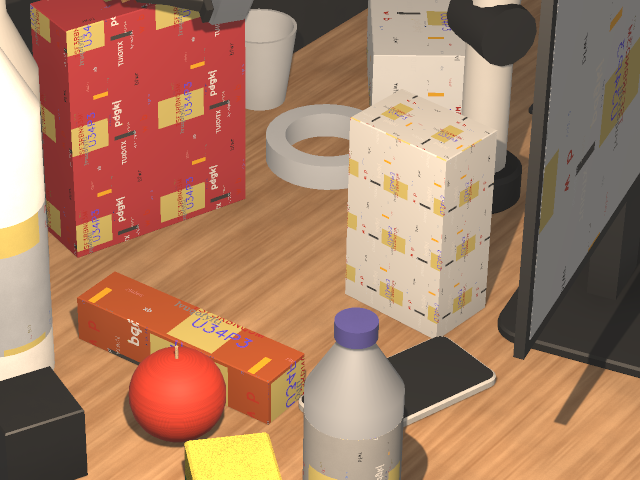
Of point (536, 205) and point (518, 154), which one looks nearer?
point (536, 205)

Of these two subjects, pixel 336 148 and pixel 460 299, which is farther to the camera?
pixel 336 148

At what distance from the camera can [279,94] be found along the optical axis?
2100mm

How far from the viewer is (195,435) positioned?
166.2 cm

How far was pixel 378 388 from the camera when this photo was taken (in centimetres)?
150.5

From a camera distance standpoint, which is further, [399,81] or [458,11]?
[399,81]

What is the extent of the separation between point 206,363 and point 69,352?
0.527ft

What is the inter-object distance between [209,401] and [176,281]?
23.0 centimetres

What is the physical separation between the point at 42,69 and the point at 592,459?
54.8 cm

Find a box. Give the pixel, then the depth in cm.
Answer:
[172,321], 174.3 cm

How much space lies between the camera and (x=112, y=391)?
1734mm

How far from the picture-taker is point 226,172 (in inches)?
76.48

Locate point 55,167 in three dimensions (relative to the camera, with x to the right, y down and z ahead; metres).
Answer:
(-0.220, -0.060, 1.868)

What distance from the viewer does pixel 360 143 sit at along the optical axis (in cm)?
176.2

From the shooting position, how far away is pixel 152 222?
6.295 ft

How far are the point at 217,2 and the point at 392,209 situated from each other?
0.735ft

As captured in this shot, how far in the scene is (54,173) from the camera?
187.4 centimetres

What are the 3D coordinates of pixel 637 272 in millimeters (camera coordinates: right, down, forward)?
(264, 27, 1867)
